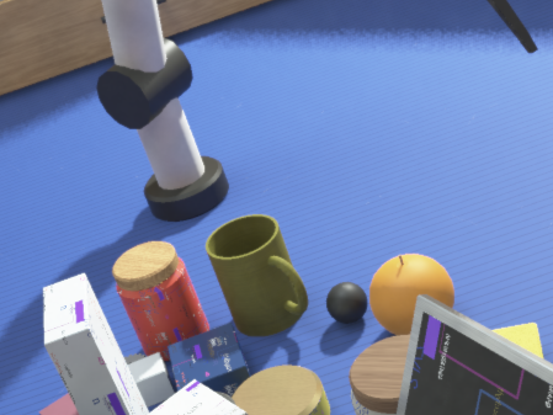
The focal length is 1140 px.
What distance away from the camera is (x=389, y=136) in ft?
4.570

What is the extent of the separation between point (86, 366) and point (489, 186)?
0.519 metres

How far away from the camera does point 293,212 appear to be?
1307 mm

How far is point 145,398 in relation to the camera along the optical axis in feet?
3.523

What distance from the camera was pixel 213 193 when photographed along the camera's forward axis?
1.360 meters

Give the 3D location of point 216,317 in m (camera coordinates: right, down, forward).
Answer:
(-0.062, 0.113, 1.174)

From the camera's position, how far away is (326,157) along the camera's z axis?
4.577 ft

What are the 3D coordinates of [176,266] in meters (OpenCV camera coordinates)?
(-0.096, 0.057, 1.099)

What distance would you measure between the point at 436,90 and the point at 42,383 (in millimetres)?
625

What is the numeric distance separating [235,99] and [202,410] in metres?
0.901

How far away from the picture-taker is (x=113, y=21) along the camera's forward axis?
1.247m

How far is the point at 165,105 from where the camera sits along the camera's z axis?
4.302 feet

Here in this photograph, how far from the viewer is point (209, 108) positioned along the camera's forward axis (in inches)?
63.65

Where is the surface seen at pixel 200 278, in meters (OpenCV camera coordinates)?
(-0.083, 0.078, 1.245)

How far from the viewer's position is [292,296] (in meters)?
1.116
